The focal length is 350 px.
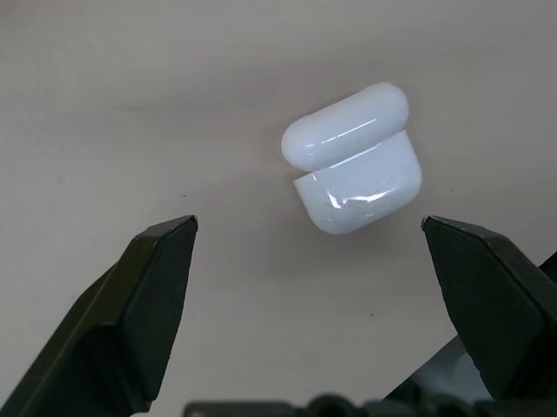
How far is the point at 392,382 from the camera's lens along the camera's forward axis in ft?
0.503

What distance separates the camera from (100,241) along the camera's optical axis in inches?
5.62

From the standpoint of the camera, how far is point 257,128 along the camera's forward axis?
0.463 feet

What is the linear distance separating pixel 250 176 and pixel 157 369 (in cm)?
8.7

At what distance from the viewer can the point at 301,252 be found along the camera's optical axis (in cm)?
14.0

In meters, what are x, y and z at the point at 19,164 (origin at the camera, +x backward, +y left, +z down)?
(-0.139, 0.107, -0.019)

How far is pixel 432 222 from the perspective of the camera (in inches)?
3.93

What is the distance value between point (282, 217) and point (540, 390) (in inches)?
3.82

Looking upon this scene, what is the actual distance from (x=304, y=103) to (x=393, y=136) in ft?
0.127

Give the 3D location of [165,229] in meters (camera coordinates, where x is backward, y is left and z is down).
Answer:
(-0.083, 0.027, 0.005)

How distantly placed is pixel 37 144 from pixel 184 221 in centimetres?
9.0

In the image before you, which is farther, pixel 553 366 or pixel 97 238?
pixel 97 238

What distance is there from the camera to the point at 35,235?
14.2cm

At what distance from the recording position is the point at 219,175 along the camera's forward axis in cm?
14.2

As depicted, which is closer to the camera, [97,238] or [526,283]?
[526,283]

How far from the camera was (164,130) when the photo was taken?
5.51 inches
